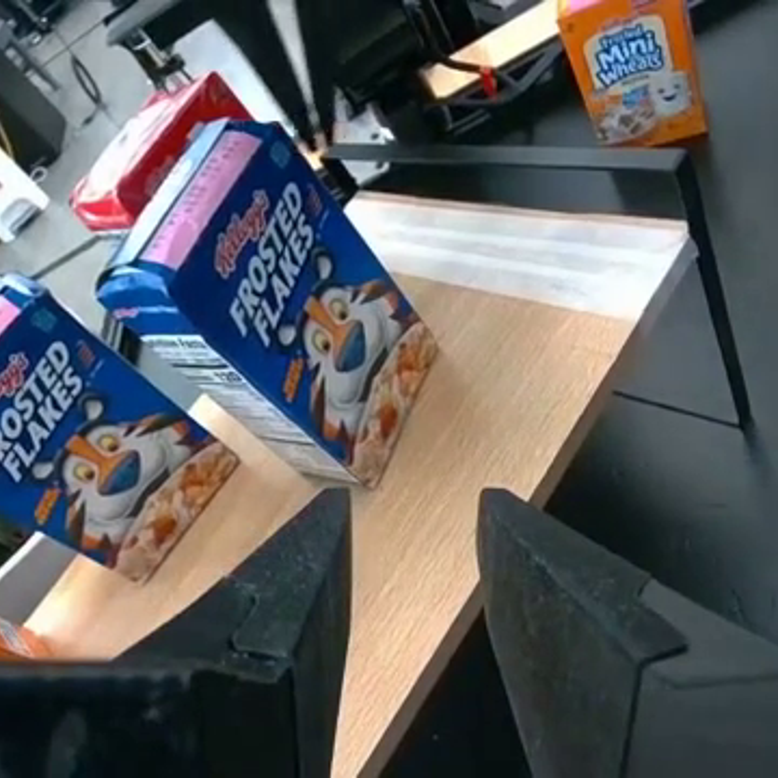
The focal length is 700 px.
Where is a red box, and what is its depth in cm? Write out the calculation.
Location: (113, 193)
Edge pixels: (79, 217), (224, 85)
Apparent size = √((224 - 79)² + (217 - 85)²) = 196 px
Actual size ≈ 7.9 cm
Depth = focal length × actual size / apparent size = 700 × 7.9 / 196 = 28.2 cm
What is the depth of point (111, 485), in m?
0.283
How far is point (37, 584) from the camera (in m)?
0.390
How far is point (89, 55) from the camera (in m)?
4.361
